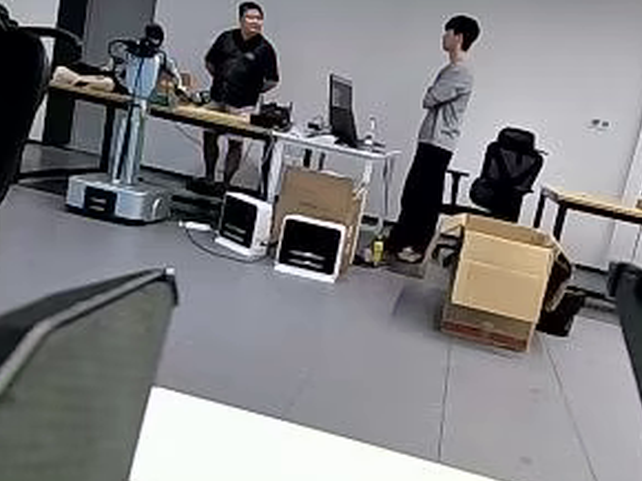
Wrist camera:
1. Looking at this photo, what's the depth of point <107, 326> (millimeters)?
84 mm
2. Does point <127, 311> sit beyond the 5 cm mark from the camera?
yes
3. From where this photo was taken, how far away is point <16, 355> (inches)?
2.7 in
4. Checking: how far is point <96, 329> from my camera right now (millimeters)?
81 mm
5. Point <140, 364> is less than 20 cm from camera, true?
yes
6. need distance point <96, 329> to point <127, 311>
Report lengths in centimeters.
0.8 cm
